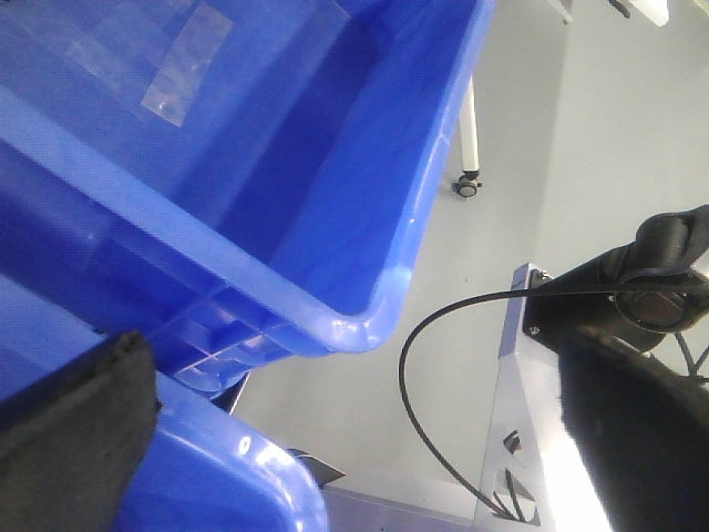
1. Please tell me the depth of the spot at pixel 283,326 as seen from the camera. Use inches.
8.4
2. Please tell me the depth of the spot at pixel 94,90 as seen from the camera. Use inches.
14.5
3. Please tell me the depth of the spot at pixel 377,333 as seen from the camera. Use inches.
8.7
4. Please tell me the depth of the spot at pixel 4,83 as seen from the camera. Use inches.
13.1
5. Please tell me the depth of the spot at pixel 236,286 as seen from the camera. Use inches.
7.6
